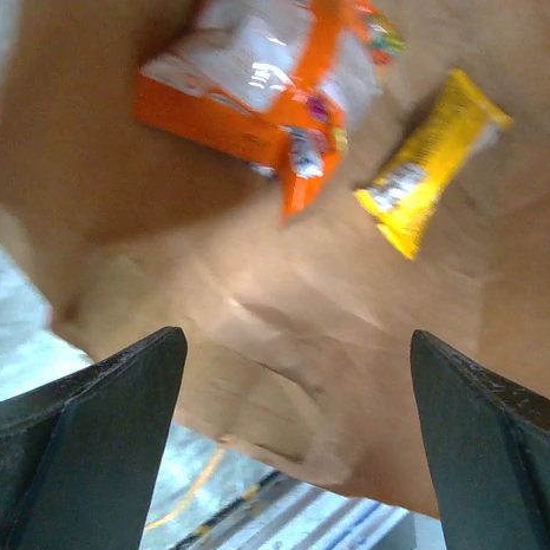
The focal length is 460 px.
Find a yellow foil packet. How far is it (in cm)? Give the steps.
Location: (464, 123)
Edge pixels: (380, 230), (486, 98)
Apparent span = √((486 - 380)² + (230 - 98)²) = 169 px
Actual span ≈ 11.7 cm
Distance from the camera = focal length · actual span / apparent span = 460 · 11.7 / 169 = 31.8 cm
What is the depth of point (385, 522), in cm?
36.0
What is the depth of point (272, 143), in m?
0.255
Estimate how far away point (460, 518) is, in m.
0.096
